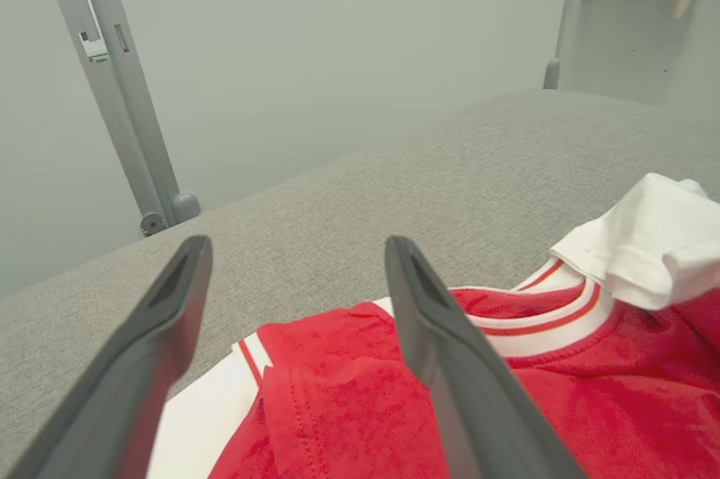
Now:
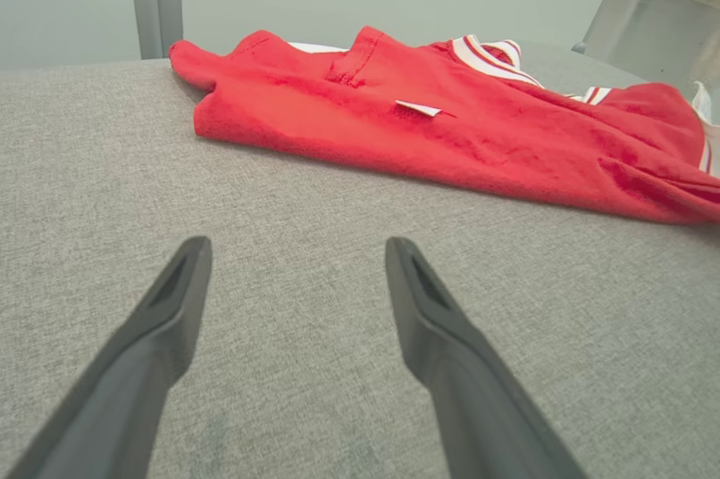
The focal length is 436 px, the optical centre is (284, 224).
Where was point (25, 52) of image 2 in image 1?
[29, 233]
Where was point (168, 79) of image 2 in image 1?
hidden
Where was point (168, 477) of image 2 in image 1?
out of view
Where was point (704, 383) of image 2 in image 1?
out of view
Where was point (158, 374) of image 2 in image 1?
on the gripper
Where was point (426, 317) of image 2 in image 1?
on the gripper
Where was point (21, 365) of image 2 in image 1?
out of view
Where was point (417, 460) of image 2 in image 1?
out of view
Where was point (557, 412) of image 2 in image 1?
out of view
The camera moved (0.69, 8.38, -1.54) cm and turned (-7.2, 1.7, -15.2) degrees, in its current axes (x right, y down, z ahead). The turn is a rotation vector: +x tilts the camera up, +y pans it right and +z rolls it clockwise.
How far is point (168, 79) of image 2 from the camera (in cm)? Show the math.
Same point in image 1: hidden, so can't triangulate
Depth by eye ≈ 33.7 cm
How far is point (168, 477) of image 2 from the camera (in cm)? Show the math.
Same point in image 1: out of view, so can't triangulate
Depth by eye ≈ 13.3 cm
